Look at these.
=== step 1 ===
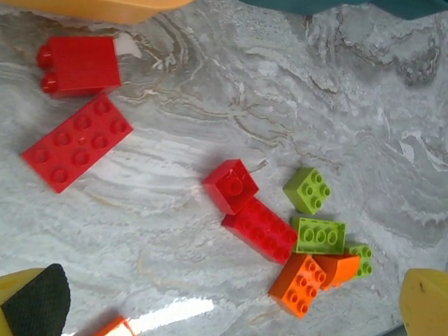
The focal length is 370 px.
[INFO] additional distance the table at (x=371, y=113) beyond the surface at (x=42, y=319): 33.2 cm
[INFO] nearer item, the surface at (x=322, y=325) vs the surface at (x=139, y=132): the surface at (x=139, y=132)
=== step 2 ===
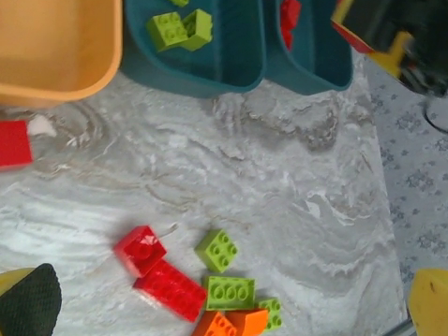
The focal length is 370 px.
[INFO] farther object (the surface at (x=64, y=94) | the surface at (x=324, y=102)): the surface at (x=324, y=102)
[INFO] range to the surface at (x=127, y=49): 31.1 cm
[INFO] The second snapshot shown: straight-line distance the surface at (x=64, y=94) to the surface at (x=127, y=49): 8.7 cm
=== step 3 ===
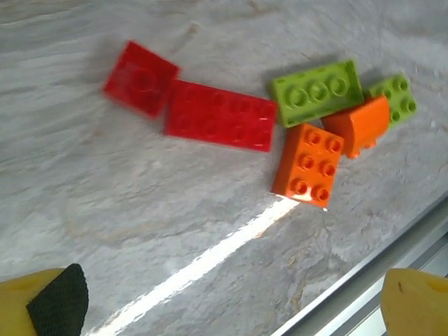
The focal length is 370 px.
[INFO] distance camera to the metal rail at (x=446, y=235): 29.8 cm
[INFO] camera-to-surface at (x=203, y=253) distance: 23.1 cm
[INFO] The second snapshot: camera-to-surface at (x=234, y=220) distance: 41.7 cm
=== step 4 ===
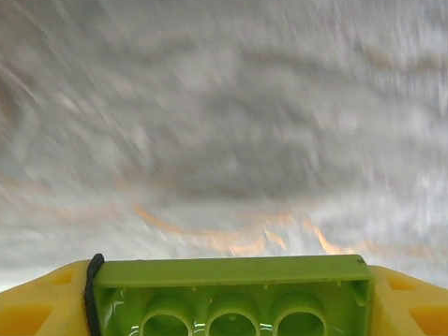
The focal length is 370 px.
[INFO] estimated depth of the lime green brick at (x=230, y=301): 8.8 cm
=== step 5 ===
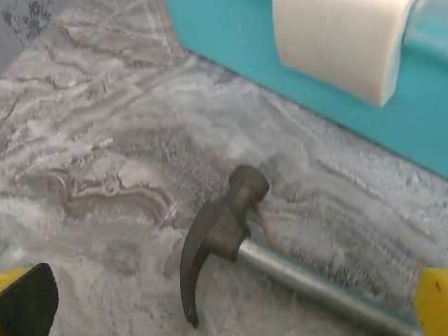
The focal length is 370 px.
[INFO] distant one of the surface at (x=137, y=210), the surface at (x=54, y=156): the surface at (x=54, y=156)
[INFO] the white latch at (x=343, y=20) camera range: 12.4 cm
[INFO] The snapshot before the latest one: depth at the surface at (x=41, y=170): 14.4 cm
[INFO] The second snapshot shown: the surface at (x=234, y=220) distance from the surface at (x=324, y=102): 27.6 cm
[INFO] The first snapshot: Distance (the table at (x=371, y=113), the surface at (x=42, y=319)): 40.5 cm
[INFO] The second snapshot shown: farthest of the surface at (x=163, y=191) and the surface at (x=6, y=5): the surface at (x=163, y=191)
